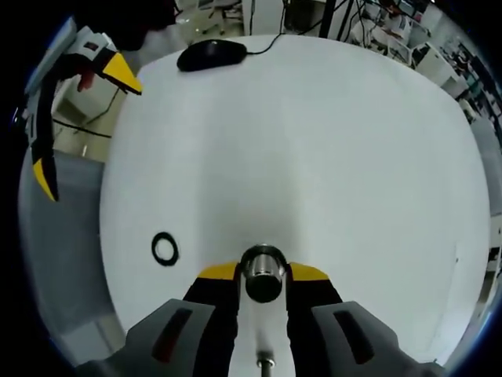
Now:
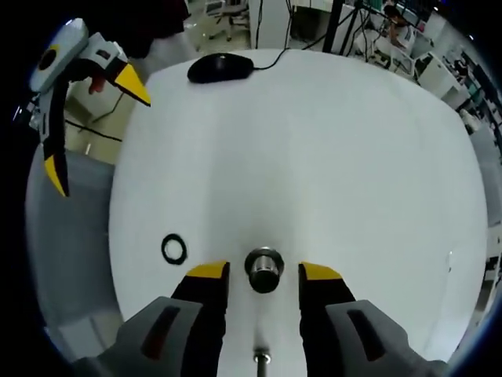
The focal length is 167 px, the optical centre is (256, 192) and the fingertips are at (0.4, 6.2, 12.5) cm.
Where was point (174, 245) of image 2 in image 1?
[164, 244]
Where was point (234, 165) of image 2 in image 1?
[228, 154]
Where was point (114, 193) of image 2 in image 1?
[105, 192]
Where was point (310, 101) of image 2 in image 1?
[307, 85]
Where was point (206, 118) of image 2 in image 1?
[198, 105]
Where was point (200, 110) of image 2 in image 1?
[192, 97]
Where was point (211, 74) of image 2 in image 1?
[203, 60]
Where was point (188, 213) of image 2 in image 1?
[179, 209]
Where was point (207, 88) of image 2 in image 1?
[199, 75]
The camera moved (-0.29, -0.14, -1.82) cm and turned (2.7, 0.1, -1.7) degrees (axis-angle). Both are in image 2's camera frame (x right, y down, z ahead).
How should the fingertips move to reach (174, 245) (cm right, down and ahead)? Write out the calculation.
Same point in image 1: (164, 244)
Lens distortion: too large to triangulate
Estimated depth ≈ 16.1 cm
Right of the camera ≈ -9.1 cm
Down from the camera ≈ 5.8 cm
From the fingertips = (right, down, depth) − fingertips = (-9.1, 5.8, 16.1) − (0.4, 6.2, 12.5) = (-9.5, -0.4, 3.6) cm
Between the fingers? no
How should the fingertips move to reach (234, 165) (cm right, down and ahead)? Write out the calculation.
Same point in image 1: (228, 154)
Lens distortion: small
With the camera's turn undone = (228, 154) rotated by (-2.7, -0.1, 1.7) degrees = (229, 161)
Disparity in x = 229 − 234 = -5 px, too small to triangulate
Estimated depth ≈ 18.1 cm
Right of the camera = (x − centre x) × depth / focal length = (234 − 256) × 18.1 / 167 = -2.4 cm
Down from the camera = (y − centre y) × depth / focal length = (165 − 192) × 18.1 / 167 = -2.9 cm
From the fingertips = (right, down, depth) − fingertips = (-2.4, -2.9, 18.1) − (0.4, 6.2, 12.5) = (-2.8, -9.1, 5.6) cm
Between the fingers? no
